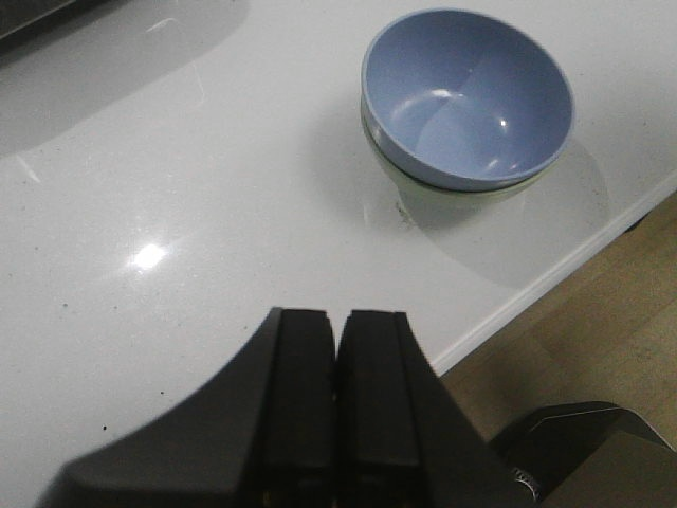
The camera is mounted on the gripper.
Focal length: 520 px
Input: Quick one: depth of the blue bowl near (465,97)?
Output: Roughly 37.5 centimetres.
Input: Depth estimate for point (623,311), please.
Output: Roughly 108.9 centimetres.
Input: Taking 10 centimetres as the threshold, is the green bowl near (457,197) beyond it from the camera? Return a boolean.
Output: True
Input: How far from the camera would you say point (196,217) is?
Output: Roughly 37.1 centimetres.
